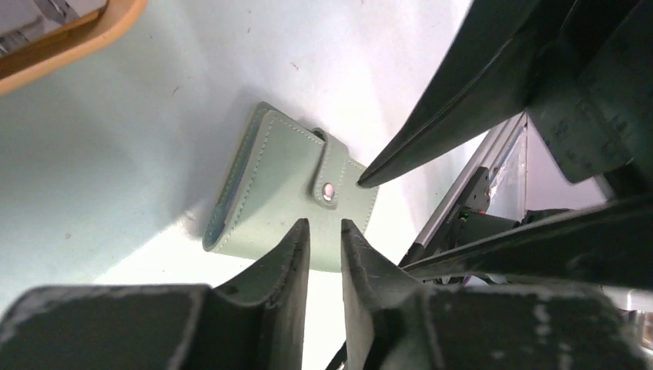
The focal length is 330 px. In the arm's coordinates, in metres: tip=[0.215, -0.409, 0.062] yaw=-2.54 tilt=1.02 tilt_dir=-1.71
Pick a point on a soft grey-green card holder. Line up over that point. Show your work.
Soft grey-green card holder: at (296, 173)
Where the gripper would land: (278, 212)
Gap right in the picture ≈ 0.011 m
Gap up in the picture ≈ 0.019 m
Picture right, in the arm's axes = (cos(yaw), sin(yaw)) = (cos(-2.54), sin(-2.54)) = (-0.824, -0.566)
Picture up, in the arm's axes = (-sin(yaw), cos(yaw)) = (0.566, -0.824)
Move = gap right × picture right + gap up × picture up = 0.011 × (-0.824, -0.566) + 0.019 × (0.566, -0.824) = (0.002, -0.022) m
Goal = tip + move = (0.215, -0.409) + (0.002, -0.022) = (0.217, -0.431) m
Distance to move = √(0.002² + (-0.022)²) = 0.022 m
Lined up already (within 0.02 m)? 0.022 ≥ 0.02, so no
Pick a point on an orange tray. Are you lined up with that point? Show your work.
Orange tray: at (66, 45)
Where the gripper would land: (278, 212)
Gap right in the picture ≈ -0.083 m
Gap up in the picture ≈ 0.067 m
Picture right, in the arm's axes = (cos(yaw), sin(yaw)) = (cos(-2.54), sin(-2.54)) = (-0.824, -0.566)
Picture up, in the arm's axes = (-sin(yaw), cos(yaw)) = (0.566, -0.824)
Move = gap right × picture right + gap up × picture up = -0.083 × (-0.824, -0.566) + 0.067 × (0.566, -0.824) = (0.106, -0.008) m
Goal = tip + move = (0.215, -0.409) + (0.106, -0.008) = (0.321, -0.417) m
Distance to move = √(0.106² + (-0.008)²) = 0.106 m
Lined up (within 0.02 m)? 0.106 ≥ 0.02, so no
